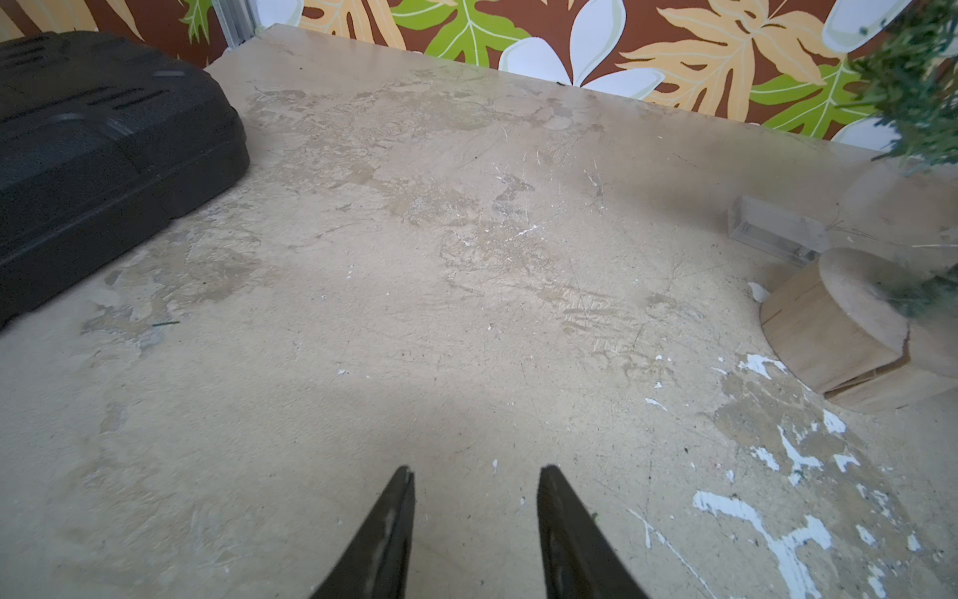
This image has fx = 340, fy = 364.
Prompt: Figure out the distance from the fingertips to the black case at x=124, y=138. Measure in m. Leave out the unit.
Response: 0.255

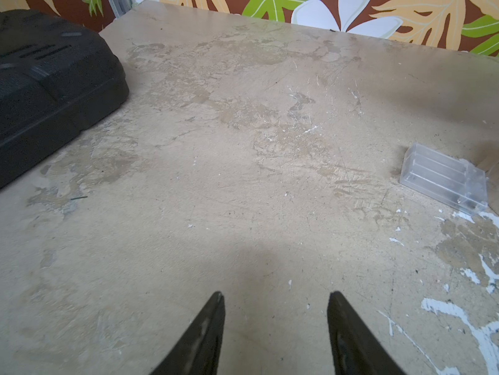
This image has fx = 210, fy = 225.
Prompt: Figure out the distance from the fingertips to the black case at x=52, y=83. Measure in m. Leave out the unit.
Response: 0.257

